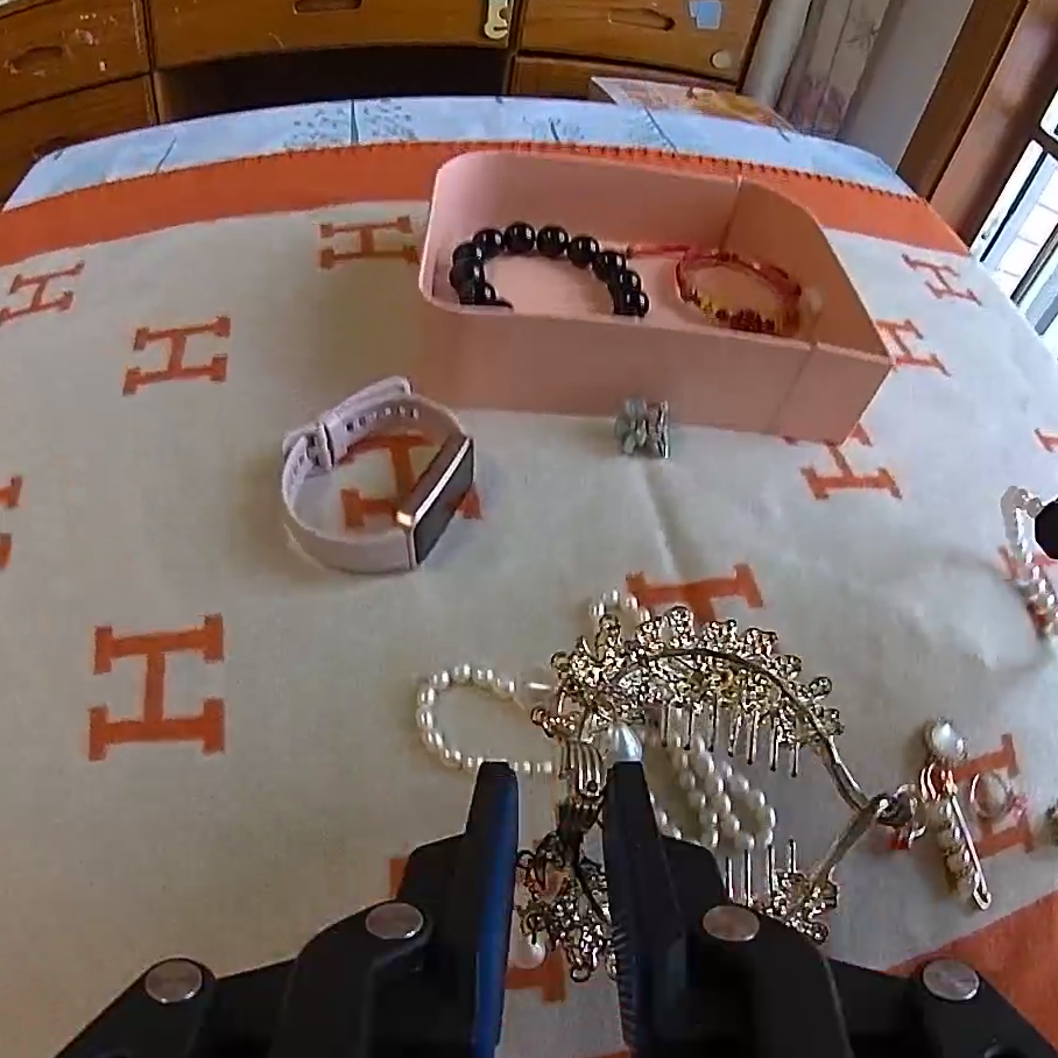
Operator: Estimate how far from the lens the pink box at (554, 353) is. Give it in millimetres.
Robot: 238 mm
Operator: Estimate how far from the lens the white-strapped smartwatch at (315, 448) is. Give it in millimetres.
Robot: 230 mm
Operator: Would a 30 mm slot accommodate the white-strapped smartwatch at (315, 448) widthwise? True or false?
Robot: false
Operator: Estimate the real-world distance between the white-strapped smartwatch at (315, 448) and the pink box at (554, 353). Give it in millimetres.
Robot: 88 mm
